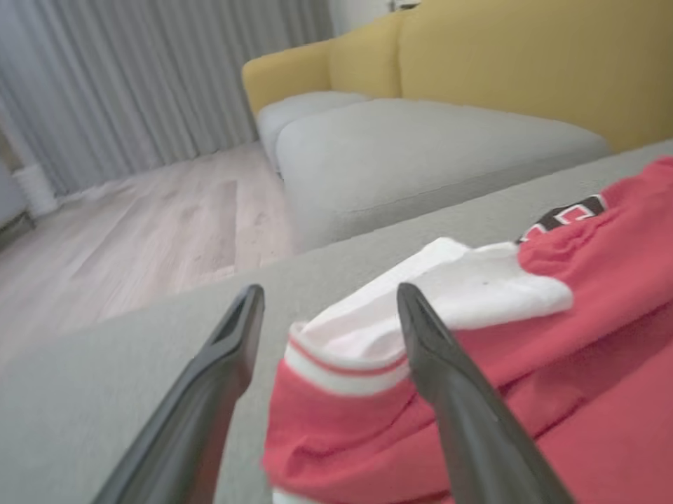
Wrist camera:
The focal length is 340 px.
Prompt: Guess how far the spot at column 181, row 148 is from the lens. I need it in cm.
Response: In camera coordinates, the spot at column 181, row 148 has a depth of 329.1 cm.

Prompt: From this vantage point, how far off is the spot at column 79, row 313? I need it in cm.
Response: From the lens, the spot at column 79, row 313 is about 111.9 cm away.

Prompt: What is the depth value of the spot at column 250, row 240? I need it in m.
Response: From where the picture was taken, the spot at column 250, row 240 is about 1.349 m away.

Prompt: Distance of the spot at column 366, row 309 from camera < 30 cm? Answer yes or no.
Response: yes

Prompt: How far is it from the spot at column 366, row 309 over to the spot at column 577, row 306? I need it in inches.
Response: The segment joining the spot at column 366, row 309 and the spot at column 577, row 306 has a length of 4.0 in.

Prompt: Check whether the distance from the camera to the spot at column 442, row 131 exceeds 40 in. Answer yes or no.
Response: no

